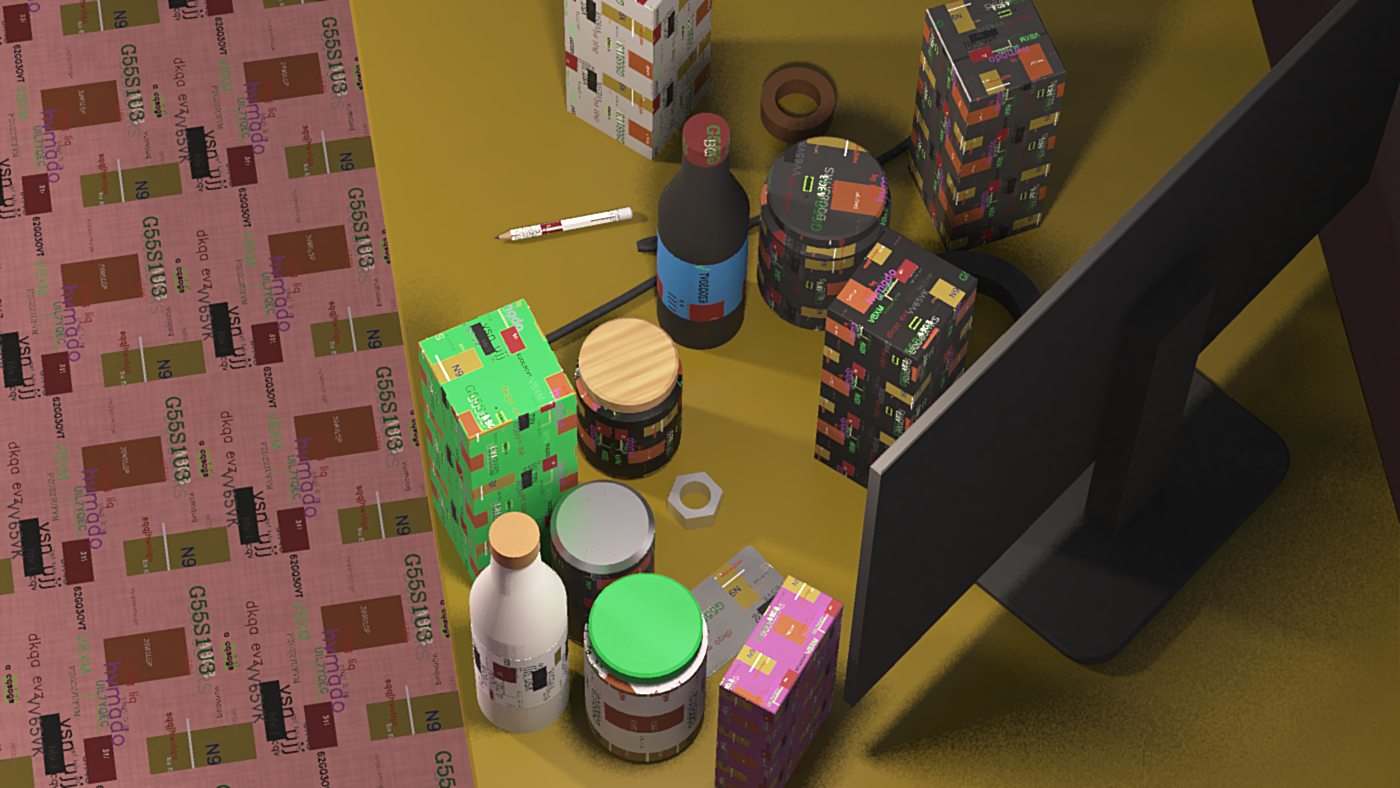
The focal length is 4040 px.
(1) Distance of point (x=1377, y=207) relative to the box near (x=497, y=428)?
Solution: 2.6ft
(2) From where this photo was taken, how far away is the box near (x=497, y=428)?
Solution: 8.1ft
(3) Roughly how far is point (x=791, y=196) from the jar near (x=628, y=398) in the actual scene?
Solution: 0.6ft
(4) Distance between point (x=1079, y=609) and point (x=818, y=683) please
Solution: 0.7ft
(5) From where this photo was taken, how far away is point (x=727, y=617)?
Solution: 8.7ft
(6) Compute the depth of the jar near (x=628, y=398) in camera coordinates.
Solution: 8.5ft
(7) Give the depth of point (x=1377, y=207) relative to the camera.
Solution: 9.7ft
